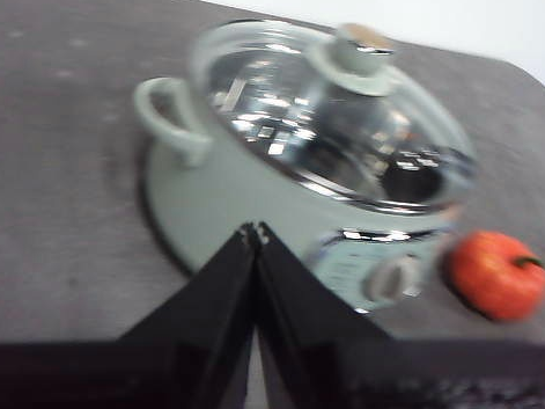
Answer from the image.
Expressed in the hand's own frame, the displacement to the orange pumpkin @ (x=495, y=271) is 21 cm right, 20 cm down and 28 cm forward.
